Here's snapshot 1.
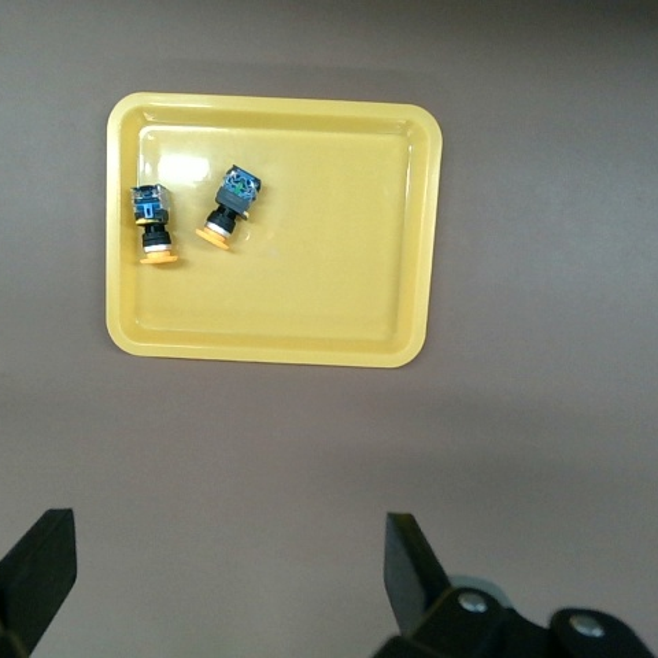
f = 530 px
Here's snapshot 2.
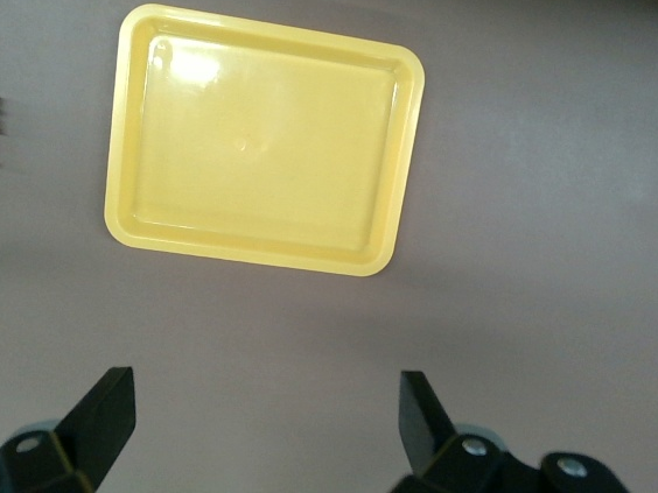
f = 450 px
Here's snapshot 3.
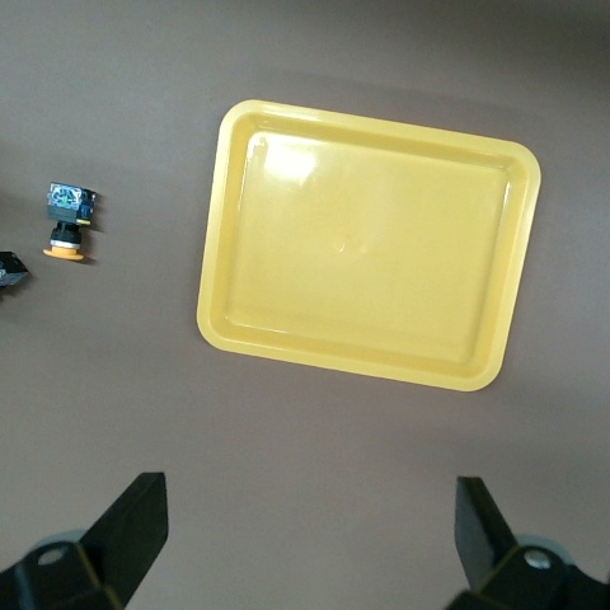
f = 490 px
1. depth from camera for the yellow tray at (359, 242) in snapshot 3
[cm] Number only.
54.3
